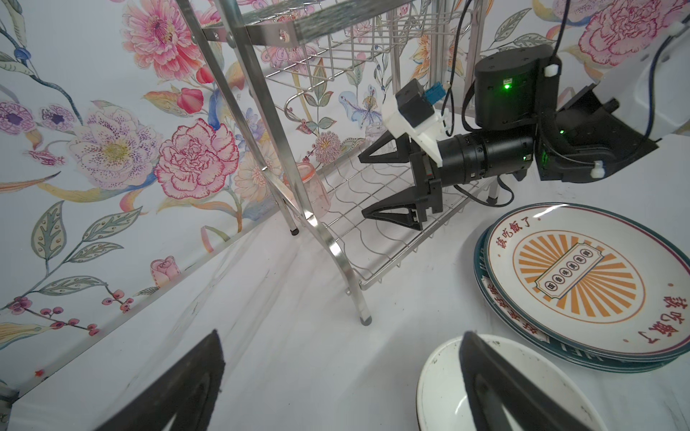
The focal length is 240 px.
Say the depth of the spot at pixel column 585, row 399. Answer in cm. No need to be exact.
17

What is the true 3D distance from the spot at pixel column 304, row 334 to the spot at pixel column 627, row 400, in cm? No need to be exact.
35

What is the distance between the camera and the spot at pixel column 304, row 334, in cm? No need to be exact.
35

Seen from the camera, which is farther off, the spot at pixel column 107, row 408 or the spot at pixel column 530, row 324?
spot at pixel column 107, row 408

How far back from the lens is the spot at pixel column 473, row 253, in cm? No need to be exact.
38

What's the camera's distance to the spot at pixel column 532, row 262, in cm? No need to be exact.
33

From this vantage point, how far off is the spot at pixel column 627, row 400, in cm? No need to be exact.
24

